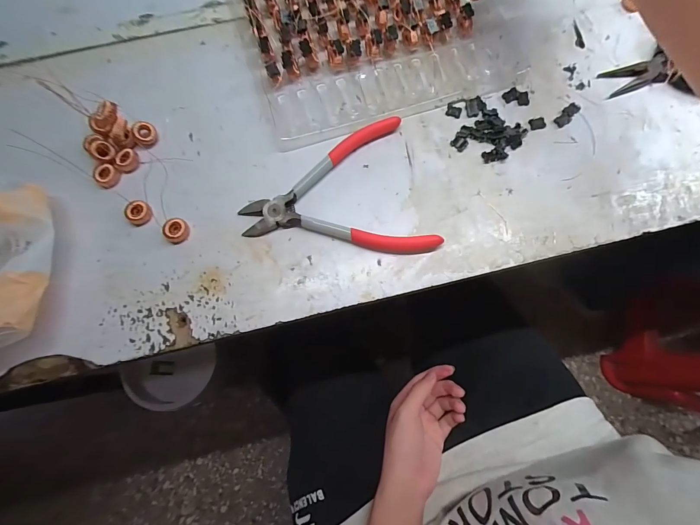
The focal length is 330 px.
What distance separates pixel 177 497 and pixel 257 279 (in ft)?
2.92

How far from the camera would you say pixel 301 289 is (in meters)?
0.25

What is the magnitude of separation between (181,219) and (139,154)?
0.08 meters

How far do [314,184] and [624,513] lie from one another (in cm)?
30.9

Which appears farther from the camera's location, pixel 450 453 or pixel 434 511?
pixel 450 453

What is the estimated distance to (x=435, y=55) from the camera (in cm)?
30.1

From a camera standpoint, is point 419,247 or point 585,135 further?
point 585,135

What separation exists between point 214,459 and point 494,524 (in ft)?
2.68

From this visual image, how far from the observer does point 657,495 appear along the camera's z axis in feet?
0.71

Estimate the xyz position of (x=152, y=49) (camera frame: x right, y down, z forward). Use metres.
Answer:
(-0.186, -0.202, 0.314)

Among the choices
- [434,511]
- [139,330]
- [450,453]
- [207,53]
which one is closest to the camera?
[139,330]

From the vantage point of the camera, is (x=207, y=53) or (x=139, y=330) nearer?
(x=139, y=330)

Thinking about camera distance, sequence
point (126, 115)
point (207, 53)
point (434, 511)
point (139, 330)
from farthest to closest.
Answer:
1. point (434, 511)
2. point (207, 53)
3. point (126, 115)
4. point (139, 330)

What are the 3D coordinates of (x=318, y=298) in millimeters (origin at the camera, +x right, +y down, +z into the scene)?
(-23, 27, 247)

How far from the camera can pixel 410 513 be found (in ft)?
1.08

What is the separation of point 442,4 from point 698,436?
1.28 meters

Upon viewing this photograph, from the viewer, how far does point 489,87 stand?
0.30 m

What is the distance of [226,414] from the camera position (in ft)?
3.16

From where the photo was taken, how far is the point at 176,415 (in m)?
0.91

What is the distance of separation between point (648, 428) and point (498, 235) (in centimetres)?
107.1

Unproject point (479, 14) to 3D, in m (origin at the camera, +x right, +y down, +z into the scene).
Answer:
(0.119, -0.229, 0.306)

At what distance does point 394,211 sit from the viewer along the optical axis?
0.27m

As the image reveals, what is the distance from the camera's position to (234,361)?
3.070 feet
